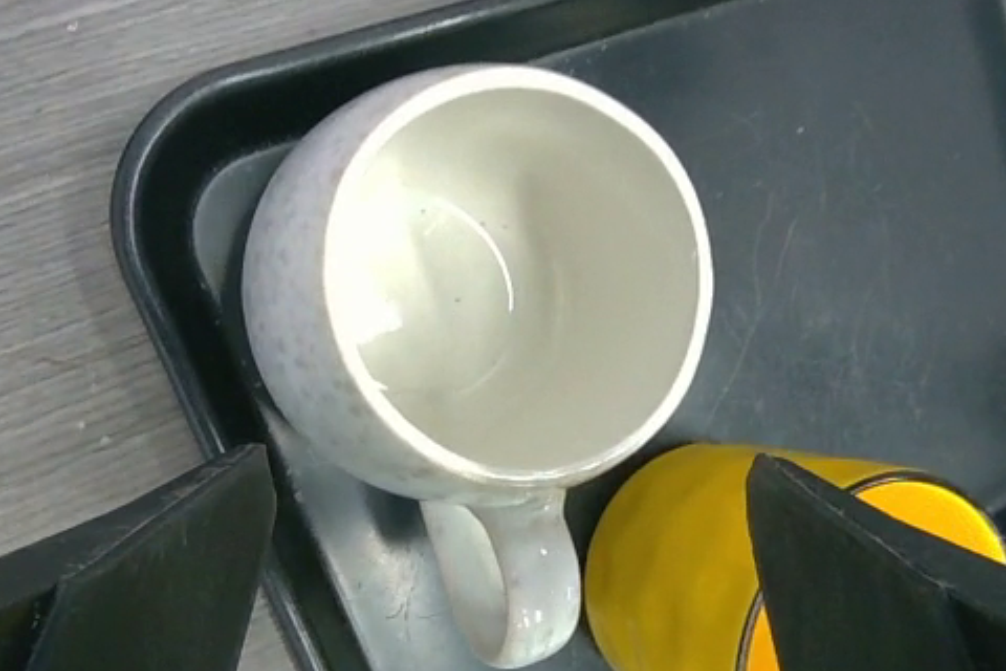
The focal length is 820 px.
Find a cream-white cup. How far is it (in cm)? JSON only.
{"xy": [474, 290], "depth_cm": 22.6}
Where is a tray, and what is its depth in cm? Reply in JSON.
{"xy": [877, 84], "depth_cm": 29.0}
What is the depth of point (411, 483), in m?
0.158
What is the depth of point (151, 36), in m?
0.203
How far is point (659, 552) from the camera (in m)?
0.211
